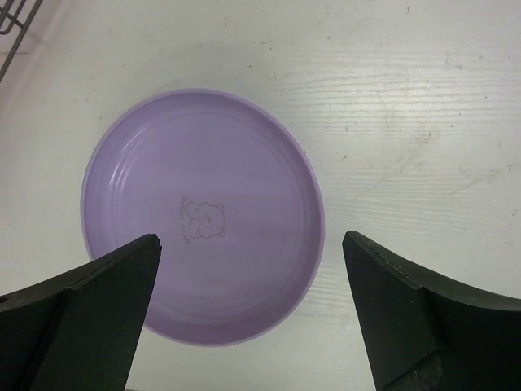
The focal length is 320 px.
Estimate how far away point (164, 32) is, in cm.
26.3
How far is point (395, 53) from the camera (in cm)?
23.9
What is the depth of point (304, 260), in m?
0.244
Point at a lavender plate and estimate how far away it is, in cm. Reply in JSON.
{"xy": [196, 169], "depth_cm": 26.1}
